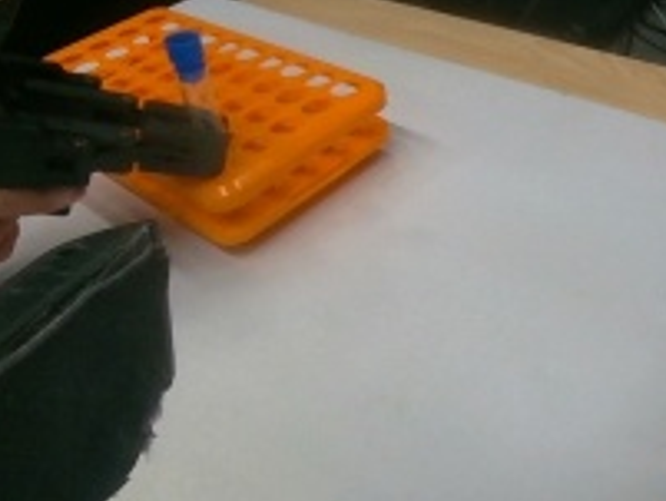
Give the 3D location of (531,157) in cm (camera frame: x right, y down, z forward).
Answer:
(11.5, -5.4, 40.3)

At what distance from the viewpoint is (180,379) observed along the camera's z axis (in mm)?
336

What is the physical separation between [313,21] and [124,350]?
1.991 ft

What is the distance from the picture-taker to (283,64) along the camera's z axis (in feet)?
1.46

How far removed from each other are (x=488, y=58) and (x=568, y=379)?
32.7 cm

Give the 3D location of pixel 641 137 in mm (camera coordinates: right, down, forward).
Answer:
(180, -66, 396)

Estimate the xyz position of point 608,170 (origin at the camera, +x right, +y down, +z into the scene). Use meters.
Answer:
(0.153, -0.044, 0.381)

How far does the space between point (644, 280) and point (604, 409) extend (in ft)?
0.25

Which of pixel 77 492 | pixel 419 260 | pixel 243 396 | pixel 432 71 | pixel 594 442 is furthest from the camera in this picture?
pixel 432 71

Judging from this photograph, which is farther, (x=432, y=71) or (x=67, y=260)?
(x=432, y=71)

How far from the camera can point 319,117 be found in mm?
390

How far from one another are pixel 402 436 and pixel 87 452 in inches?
8.79

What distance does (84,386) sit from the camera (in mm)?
76

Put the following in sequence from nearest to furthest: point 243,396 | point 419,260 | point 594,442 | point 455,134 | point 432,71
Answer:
point 594,442 < point 243,396 < point 419,260 < point 455,134 < point 432,71

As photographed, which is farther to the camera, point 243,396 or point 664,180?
point 664,180

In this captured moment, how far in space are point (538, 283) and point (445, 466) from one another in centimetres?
10.3

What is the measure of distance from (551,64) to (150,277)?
49.0 centimetres

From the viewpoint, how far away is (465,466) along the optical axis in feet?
0.89

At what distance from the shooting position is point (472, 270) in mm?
347

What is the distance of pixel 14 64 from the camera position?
34.1 cm

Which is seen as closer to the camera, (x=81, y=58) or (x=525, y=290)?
(x=525, y=290)

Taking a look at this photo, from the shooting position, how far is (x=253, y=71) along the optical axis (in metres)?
0.45

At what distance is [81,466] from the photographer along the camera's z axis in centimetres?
7.6
